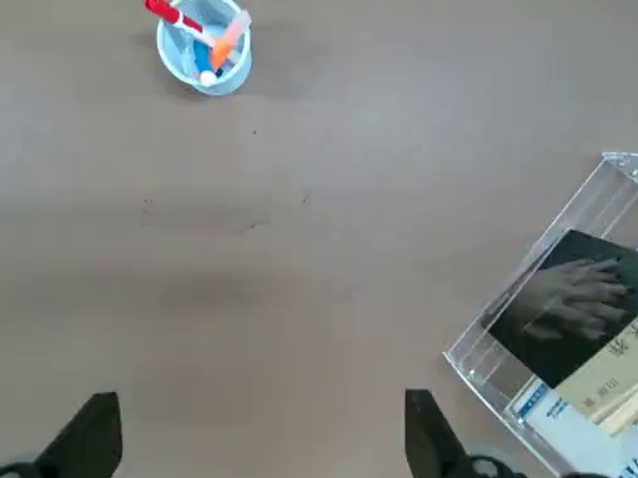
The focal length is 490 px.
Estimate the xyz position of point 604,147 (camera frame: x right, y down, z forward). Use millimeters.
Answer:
(343, -110, 592)

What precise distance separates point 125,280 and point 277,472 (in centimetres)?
32.0

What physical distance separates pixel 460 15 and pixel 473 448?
0.542m

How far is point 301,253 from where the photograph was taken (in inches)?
23.41

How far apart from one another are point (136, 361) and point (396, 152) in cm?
41.5

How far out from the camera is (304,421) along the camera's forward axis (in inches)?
24.83

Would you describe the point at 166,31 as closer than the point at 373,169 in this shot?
Yes

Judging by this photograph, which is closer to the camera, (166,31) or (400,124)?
(166,31)

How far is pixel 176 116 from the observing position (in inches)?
22.04

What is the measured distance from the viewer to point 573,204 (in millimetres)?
601

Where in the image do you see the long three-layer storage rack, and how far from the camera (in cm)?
(629, 190), 60.1 cm

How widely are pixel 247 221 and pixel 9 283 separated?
30.9 cm

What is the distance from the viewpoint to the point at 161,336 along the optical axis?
60.2 centimetres

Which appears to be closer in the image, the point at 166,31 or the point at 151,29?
the point at 166,31

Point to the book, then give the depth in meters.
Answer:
(573, 303), 0.524 meters

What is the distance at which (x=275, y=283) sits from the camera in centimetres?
59.9

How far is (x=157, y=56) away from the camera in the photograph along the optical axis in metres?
0.548

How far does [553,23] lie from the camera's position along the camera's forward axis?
0.564 metres

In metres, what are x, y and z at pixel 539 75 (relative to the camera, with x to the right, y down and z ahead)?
(0.259, -0.193, 0.574)
